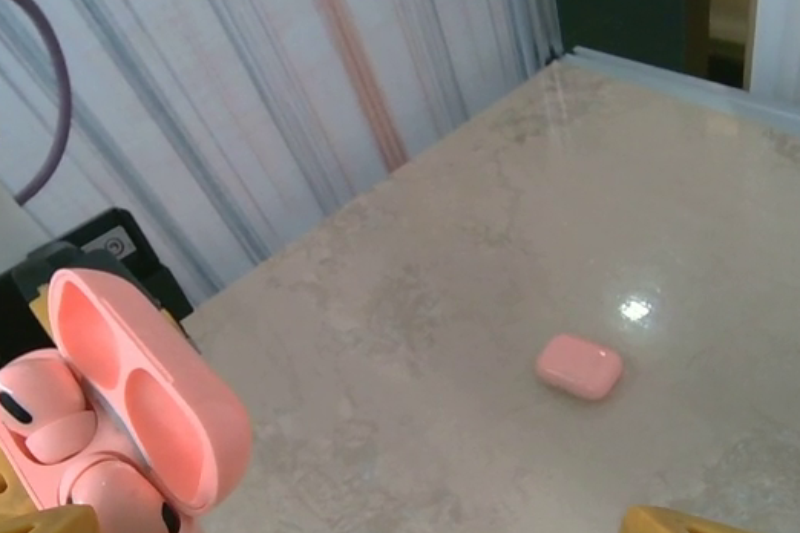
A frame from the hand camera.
Calculate the distance from the pink case located at (189,426) to the earbud located at (39,395).
roughly 0.034 m
Check the length of the earbud located at (39,395).
roughly 0.021 m
I want to know how far the earbud located at (39,395) is from the camera.
roughly 0.114 m
